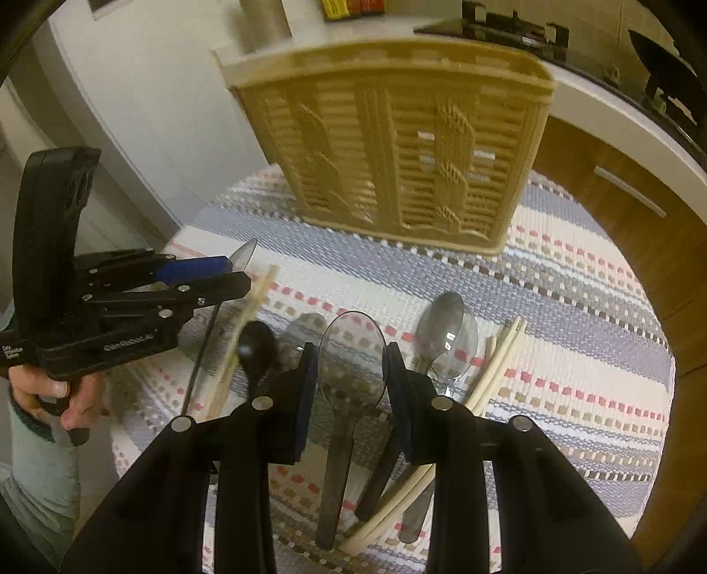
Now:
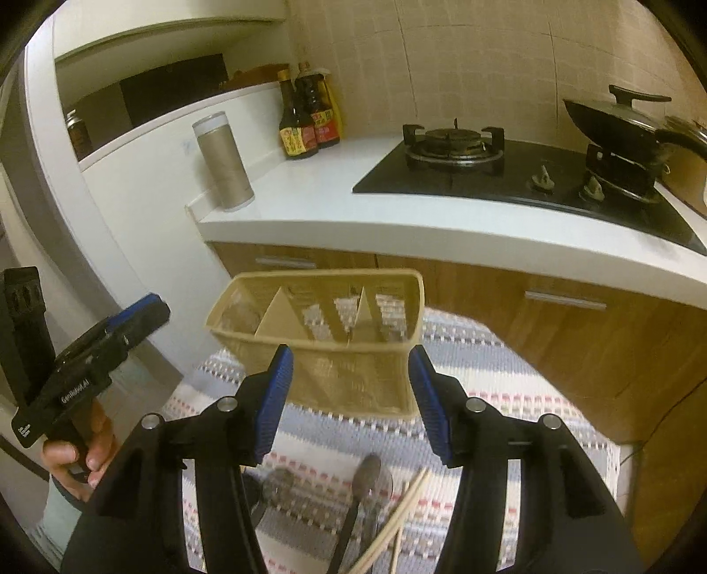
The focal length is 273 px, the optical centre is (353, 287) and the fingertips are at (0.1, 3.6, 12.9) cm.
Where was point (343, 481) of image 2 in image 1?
[403, 332]
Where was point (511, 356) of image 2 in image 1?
[587, 217]
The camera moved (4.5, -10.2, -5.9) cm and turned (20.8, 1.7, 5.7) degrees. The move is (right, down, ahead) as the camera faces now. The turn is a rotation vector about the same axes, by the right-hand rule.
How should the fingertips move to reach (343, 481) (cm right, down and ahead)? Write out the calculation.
In image 1: (403, 332)
Lens distortion: significant, but it mostly cancels in the depth
With the camera's turn undone = (403, 332) rotated by (-20.8, -1.7, -5.7) degrees = (411, 439)
Disparity in x = 411 − 343 = 68 px
Pixels from centre = 411 − 353 = 58 px
Depth = (focal length × move right − pixels from centre × move ahead) / disparity = (273 × 4.5 − 58 × (-5.9)) / 68 = (1228.5 − (-342.2)) / 68 = 1570.7 / 68 = 23.1 cm
Right of the camera ≈ -1.0 cm
Down from the camera ≈ 20.2 cm
From the fingertips = (right, down, depth) − fingertips = (-1.0, 20.2, 23.1) − (0.1, 3.6, 12.9) = (-1.1, 16.6, 10.2) cm
Between the fingers? no
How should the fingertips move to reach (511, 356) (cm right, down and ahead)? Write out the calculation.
In image 1: (587, 217)
Lens distortion: too large to triangulate
Estimated depth ≈ 27.3 cm
Right of the camera ≈ 18.6 cm
Down from the camera ≈ 8.1 cm
From the fingertips = (right, down, depth) − fingertips = (18.6, 8.1, 27.3) − (0.1, 3.6, 12.9) = (18.5, 4.5, 14.4) cm
Between the fingers? no
